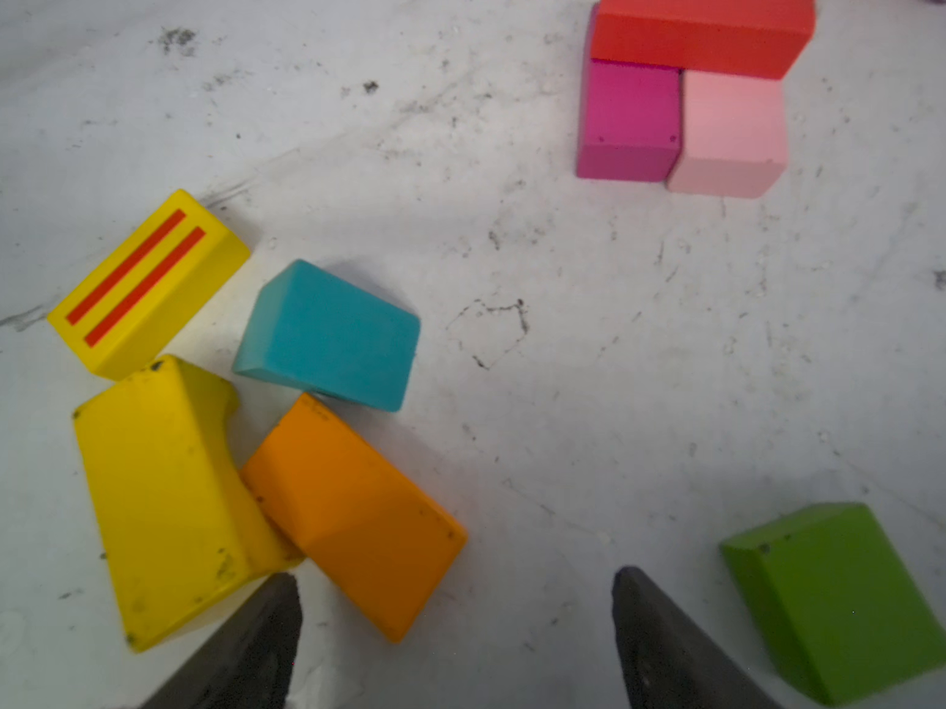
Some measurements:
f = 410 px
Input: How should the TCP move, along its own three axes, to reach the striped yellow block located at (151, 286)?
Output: left 9.3 cm, then up 4.7 cm, then forward 6.5 cm
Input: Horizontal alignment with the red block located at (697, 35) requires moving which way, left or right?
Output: right
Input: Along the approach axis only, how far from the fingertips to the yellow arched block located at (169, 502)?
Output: ~1.0 cm
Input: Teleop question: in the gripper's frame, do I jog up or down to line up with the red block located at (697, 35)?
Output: up
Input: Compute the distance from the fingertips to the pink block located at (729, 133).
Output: ~14.6 cm
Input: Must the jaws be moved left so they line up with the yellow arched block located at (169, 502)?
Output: yes
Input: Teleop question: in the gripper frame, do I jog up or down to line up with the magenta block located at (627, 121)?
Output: up
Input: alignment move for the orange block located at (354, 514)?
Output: left 2.3 cm, then up 0.6 cm
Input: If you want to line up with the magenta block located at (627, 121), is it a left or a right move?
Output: right
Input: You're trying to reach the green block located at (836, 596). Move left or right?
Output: right
